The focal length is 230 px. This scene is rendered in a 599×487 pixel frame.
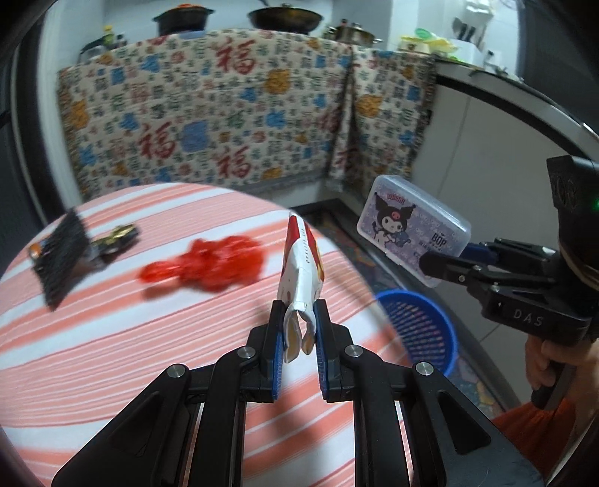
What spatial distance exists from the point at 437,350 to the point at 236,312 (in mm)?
538

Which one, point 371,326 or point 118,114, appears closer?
point 371,326

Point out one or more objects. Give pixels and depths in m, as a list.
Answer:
- patterned cloth (243,109): 0.618 m
- crumpled red plastic bag (210,266): 0.211 m
- blue trash basket (423,330): 0.522 m
- small toy car (118,238): 0.230 m
- pink striped tablecloth (112,337): 0.159 m

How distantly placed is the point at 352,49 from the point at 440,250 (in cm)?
85.8

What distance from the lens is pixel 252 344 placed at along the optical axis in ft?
0.276

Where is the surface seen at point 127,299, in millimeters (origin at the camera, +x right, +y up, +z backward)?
(-182, -60, -195)

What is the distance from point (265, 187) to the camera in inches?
33.14

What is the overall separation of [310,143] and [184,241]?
0.697 m

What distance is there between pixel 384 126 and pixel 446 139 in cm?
21.9

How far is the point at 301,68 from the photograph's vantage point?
1.964ft

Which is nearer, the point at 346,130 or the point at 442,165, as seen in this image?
the point at 442,165

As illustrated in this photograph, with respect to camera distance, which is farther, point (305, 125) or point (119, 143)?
point (305, 125)

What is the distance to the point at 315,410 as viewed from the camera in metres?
0.145

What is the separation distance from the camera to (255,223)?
31.2 centimetres

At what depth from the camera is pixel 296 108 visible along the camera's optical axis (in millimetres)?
697

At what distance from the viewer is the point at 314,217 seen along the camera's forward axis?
108.3 centimetres

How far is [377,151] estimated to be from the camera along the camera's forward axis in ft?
2.375

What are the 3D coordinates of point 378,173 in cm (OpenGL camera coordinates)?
(29.4, 25.1, -76.0)
